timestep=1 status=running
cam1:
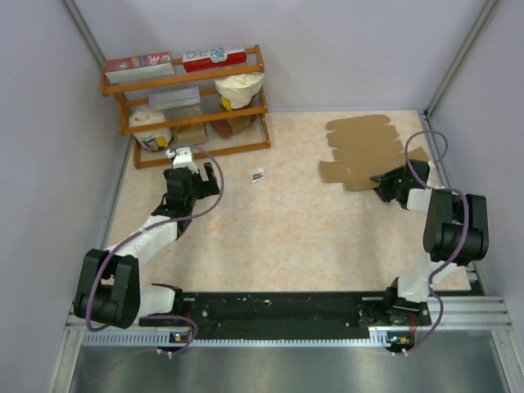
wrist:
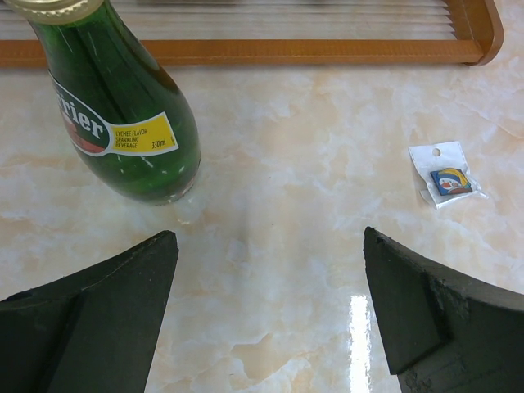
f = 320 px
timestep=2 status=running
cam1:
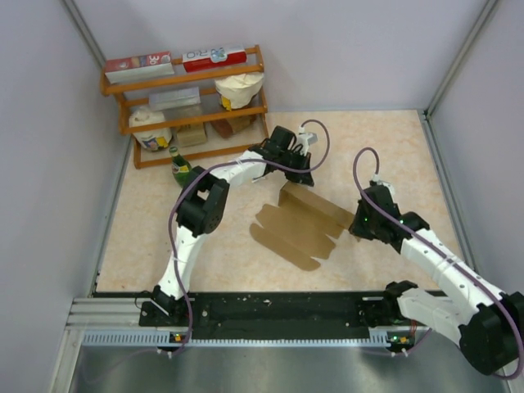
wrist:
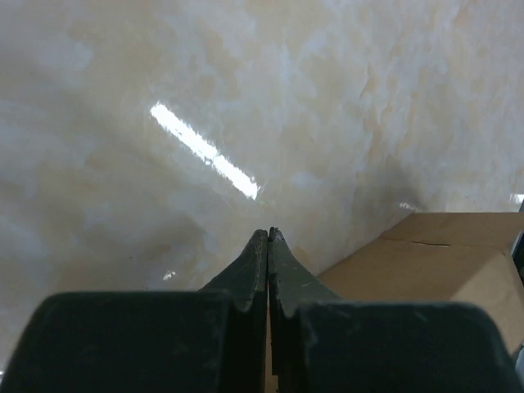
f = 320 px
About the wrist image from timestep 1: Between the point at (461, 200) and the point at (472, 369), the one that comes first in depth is the point at (472, 369).
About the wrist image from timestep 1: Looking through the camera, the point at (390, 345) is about 4.5 inches away.
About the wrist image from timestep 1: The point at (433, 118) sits 11.9 inches from the camera.
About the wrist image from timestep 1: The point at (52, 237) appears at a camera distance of 9.2 inches.
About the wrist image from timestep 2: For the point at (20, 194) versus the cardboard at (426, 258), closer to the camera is the point at (20, 194).
